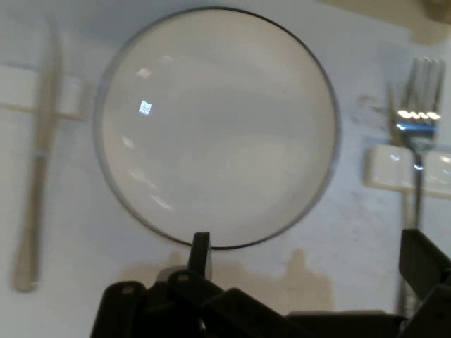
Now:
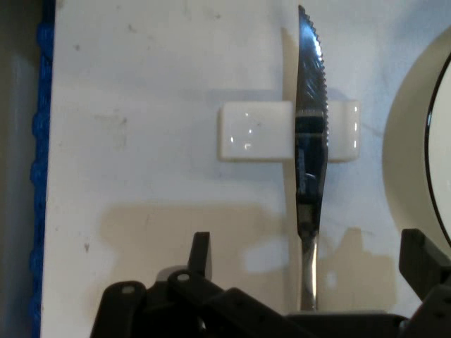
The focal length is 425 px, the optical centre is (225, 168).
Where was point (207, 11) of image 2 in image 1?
[13, 13]
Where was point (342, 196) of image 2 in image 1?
[71, 143]
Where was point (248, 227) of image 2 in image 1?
[6, 154]
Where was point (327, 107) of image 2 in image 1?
[62, 80]
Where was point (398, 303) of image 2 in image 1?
[92, 219]
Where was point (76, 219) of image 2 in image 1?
out of view
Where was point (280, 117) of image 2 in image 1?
[32, 81]
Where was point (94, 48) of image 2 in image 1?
out of view
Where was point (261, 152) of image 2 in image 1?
[16, 101]
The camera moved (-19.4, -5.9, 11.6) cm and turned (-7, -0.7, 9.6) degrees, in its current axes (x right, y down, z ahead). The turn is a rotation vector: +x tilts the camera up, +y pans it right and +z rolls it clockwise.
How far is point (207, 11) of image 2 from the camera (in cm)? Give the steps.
Same point in image 1: (13, 13)
Lens distortion: small
With the camera's turn undone = (13, 13) rotated by (7, 0.7, -9.6) degrees = (-19, -8)
Parallax in x = -19 - 207 = -226 px
Pixels from centre = -19 - 225 = -244 px
Depth = (focal length * move right - pixels from centre * move ahead) / parallax = (425 * (-19.4) - (-244) * 11.6) / (-226) = (-8245 - (-2830.4)) / (-226) = -5414.6 / (-226) = 24.0 cm
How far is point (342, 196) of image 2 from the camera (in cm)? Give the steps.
Same point in image 1: (71, 143)
Lens distortion: small
With the camera's turn undone = (71, 143) rotated by (7, 0.7, -9.6) degrees = (69, 117)
Parallax in x = 69 - 342 = -273 px
Pixels from centre = 69 - 225 = -156 px
Depth = (focal length * move right - pixels from centre * move ahead) / parallax = (425 * (-19.4) - (-156) * 11.6) / (-273) = (-8245 - (-1809.6)) / (-273) = -6435.4 / (-273) = 23.6 cm
